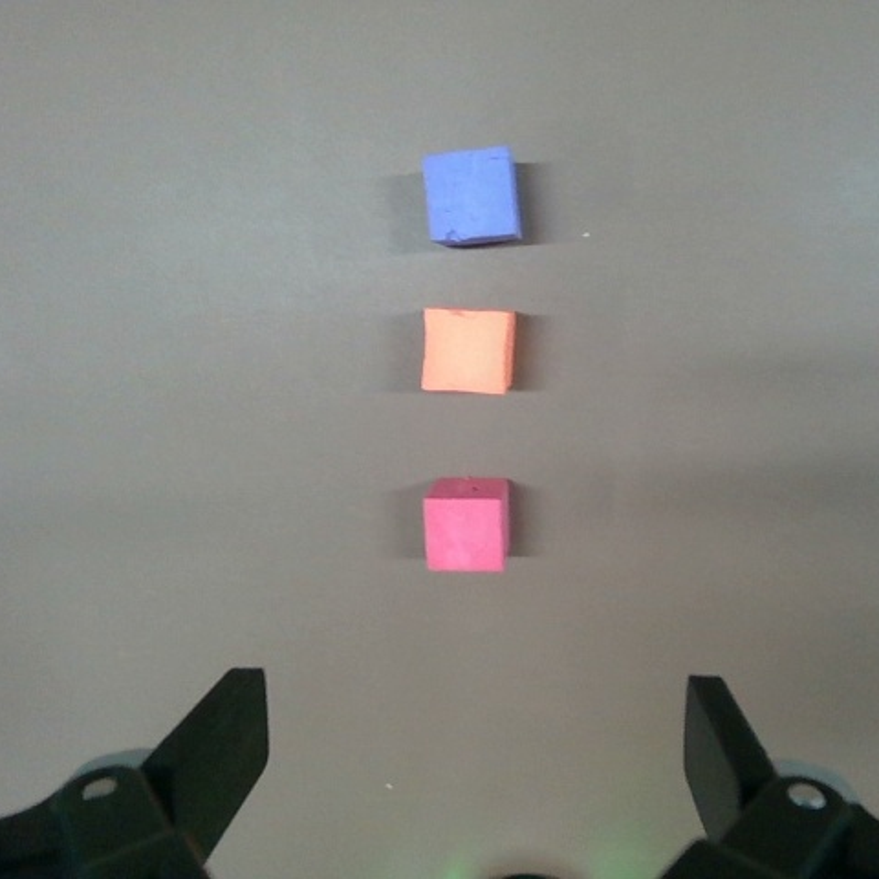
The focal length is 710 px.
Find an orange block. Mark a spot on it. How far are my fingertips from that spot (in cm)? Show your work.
Where the fingertips would meet: at (477, 715), depth ≈ 16.4 cm
Orange block: at (469, 343), depth ≈ 52.1 cm
Ahead = object depth - fingertip depth = 52.1 - 16.4 = 35.7 cm
Right of the fingertips ≈ -2.8 cm
Down from the fingertips ≈ -13.8 cm
Distance = √(ahead² + right² + down²) = √(35.7² + (-2.8)² + (-13.8)²) = 38.4 cm
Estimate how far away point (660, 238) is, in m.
0.548
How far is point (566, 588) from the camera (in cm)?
61.5
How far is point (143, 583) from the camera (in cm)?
64.0
